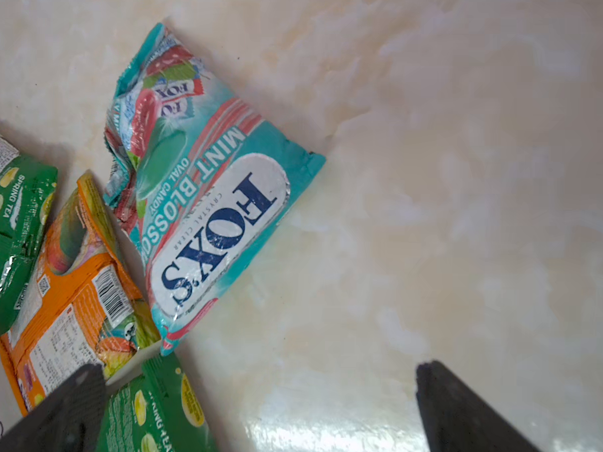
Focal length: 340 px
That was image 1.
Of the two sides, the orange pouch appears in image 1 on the left.
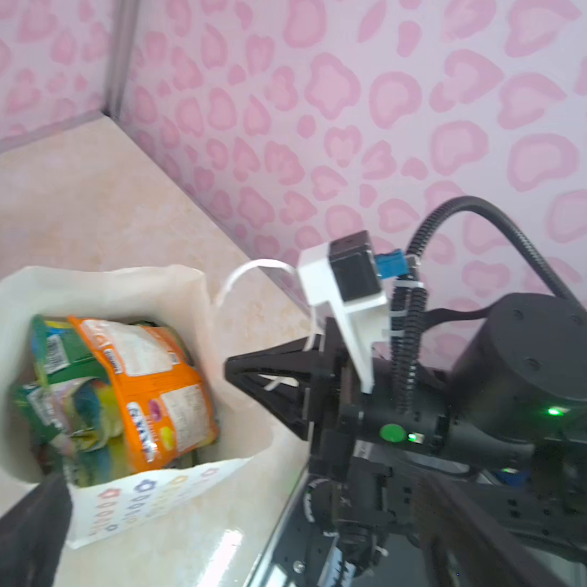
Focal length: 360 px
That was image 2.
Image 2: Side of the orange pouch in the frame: left.
